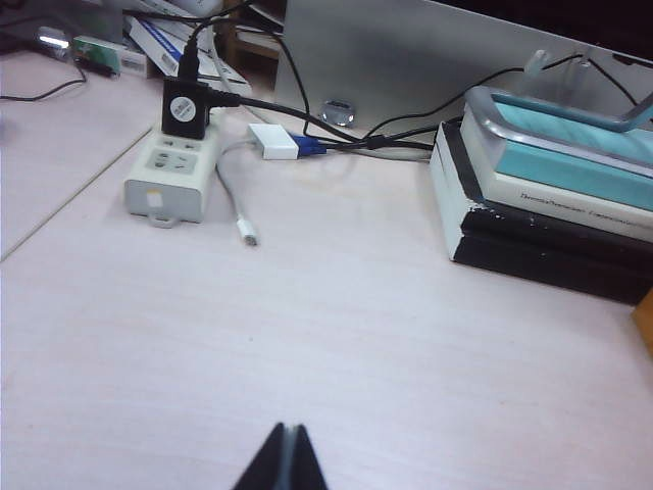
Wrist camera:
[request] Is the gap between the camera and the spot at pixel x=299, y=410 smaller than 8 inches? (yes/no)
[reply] no
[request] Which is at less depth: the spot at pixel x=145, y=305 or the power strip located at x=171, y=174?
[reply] spot at pixel x=145, y=305
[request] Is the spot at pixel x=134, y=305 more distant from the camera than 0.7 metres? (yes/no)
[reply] no
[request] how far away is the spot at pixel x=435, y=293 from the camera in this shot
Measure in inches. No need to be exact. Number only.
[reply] 14
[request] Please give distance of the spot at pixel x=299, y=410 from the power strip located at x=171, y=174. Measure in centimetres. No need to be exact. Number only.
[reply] 20
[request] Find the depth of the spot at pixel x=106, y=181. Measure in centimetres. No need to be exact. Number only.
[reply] 39
